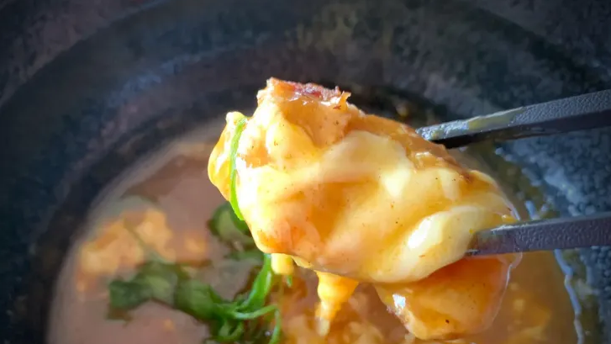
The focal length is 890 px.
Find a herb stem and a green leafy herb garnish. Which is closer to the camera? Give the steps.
Herb stem: pixel (234, 166), depth ~ 15.6 cm
Green leafy herb garnish: pixel (213, 310), depth ~ 18.9 cm
Depths: 15.6 < 18.9
Closer to the camera: herb stem
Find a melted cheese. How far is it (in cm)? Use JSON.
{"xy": [365, 208], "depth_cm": 14.5}
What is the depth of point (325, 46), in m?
0.210
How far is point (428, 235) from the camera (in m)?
0.143
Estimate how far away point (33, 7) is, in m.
0.186
